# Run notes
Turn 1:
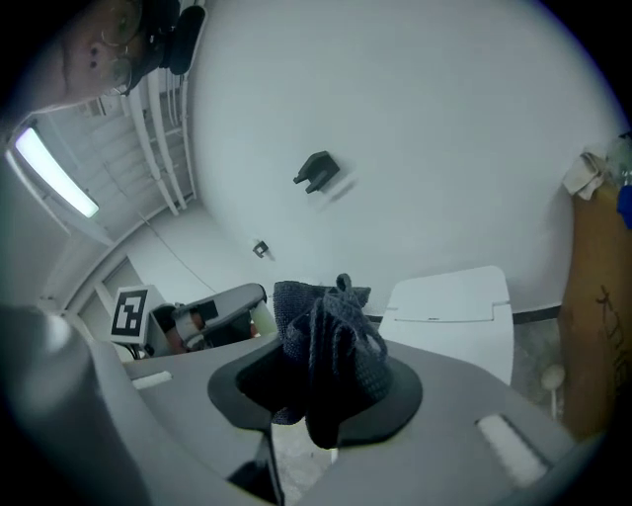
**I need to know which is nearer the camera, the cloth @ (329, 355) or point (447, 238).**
The cloth @ (329, 355).

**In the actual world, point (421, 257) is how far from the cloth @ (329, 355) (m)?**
0.657 metres.

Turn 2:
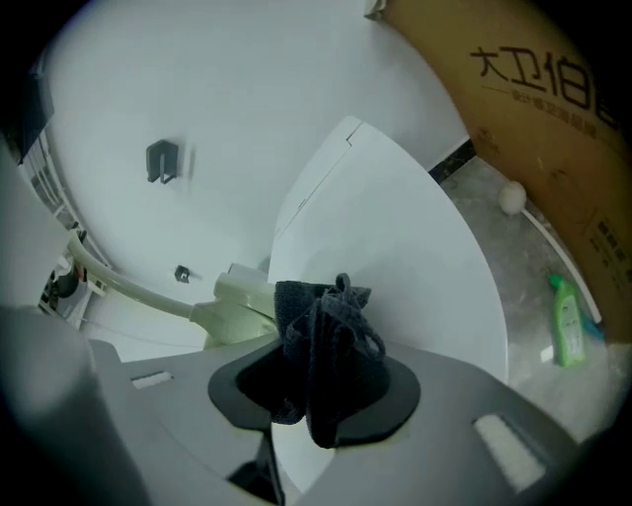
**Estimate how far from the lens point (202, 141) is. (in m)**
0.401 metres.

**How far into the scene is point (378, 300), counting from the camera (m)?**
0.107 metres.

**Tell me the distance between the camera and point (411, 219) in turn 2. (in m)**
0.103 metres.

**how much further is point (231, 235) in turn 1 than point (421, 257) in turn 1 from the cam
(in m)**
1.548 metres.

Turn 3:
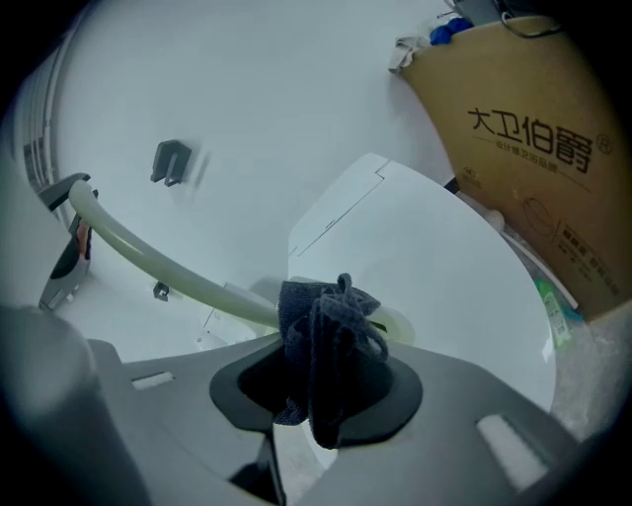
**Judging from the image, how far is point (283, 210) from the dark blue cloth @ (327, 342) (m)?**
0.626 metres.

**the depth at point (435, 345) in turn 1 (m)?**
0.286 metres.

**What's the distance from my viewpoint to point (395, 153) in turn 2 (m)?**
0.133 metres.

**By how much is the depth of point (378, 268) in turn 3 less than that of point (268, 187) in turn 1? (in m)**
0.683 metres.

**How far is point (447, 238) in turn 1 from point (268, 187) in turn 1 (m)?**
0.996 metres.

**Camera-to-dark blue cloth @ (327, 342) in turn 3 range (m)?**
0.077 metres.

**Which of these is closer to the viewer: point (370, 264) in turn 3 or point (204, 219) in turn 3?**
Point (370, 264) in turn 3.

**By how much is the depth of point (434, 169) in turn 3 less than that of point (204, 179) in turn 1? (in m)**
0.989 metres.

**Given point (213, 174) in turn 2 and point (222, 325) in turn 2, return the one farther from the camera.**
Point (213, 174) in turn 2.

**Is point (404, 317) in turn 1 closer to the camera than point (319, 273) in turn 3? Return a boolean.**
False

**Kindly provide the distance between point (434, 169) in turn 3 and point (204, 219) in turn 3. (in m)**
1.103 metres.

